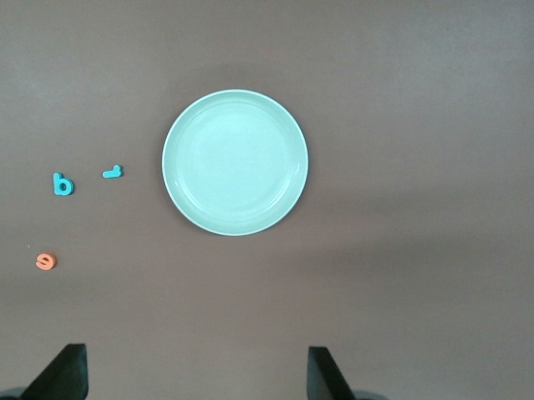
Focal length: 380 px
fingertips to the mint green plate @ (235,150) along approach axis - 0.38 m
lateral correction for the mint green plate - Right 0.03 m
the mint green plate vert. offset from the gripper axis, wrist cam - Up 0.11 m
